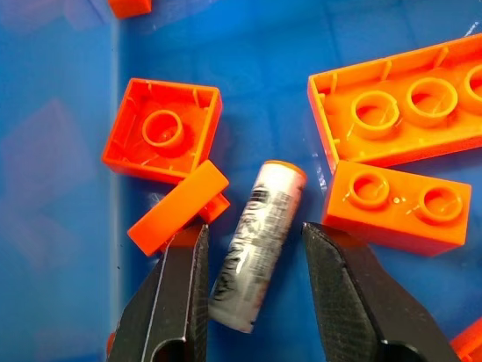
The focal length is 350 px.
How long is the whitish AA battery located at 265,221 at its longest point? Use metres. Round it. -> 0.05 m.
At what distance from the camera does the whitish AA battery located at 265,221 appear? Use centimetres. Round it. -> 10 cm.
